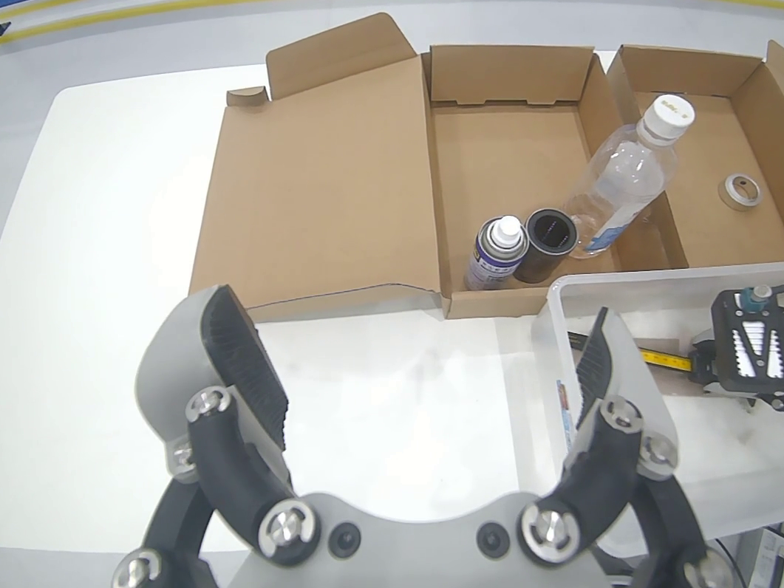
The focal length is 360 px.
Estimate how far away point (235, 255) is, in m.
0.380
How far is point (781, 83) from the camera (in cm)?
42.1
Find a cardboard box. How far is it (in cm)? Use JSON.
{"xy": [355, 189], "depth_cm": 37.4}
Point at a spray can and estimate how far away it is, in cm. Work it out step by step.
Pixel: (499, 251)
Opposite edges: (474, 248), (520, 261)
Apparent size = sqrt((520 - 474)^2 + (261 - 248)^2) = 48 px
Physical size: about 4.0 cm
Depth = focal length * physical size / apparent size = 360 * 4.0 / 48 = 30.0 cm
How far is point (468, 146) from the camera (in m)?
0.449
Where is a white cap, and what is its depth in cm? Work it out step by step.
Pixel: (670, 113)
Opposite edges: (649, 139), (684, 99)
Apparent size = sqrt((684 - 649)^2 + (139 - 99)^2) = 53 px
Physical size: about 3.6 cm
Depth = focal length * physical size / apparent size = 360 * 3.6 / 53 = 24.5 cm
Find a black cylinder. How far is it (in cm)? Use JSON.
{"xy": [552, 233], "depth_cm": 33.9}
